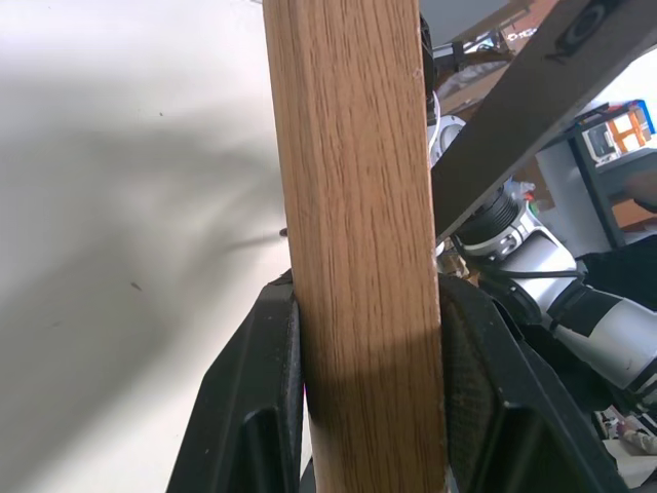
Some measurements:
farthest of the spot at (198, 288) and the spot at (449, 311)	the spot at (198, 288)
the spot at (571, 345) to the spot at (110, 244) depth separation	4.6 inches
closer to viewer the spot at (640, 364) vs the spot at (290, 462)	the spot at (290, 462)
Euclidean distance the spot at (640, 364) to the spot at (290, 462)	13.3 inches
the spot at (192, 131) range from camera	11.9 inches
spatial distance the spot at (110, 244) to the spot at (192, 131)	4.8 inches
